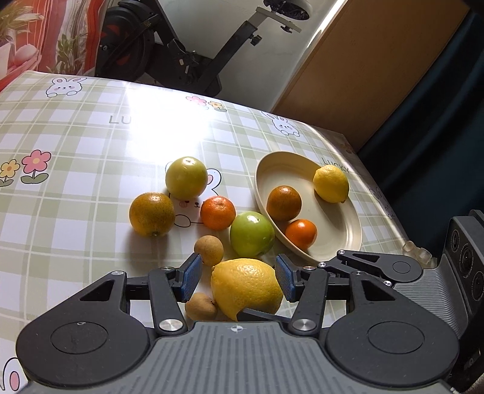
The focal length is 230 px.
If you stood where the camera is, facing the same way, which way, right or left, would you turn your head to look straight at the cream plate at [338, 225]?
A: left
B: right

B: right

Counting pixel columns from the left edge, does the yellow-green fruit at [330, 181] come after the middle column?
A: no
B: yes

B: yes

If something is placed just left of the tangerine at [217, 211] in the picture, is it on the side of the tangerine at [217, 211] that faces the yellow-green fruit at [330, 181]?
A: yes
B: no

B: no

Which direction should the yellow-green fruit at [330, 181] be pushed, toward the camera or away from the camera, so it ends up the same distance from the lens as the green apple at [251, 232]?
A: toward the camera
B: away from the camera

A: toward the camera

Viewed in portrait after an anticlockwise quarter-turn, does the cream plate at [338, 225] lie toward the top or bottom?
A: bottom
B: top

B: top

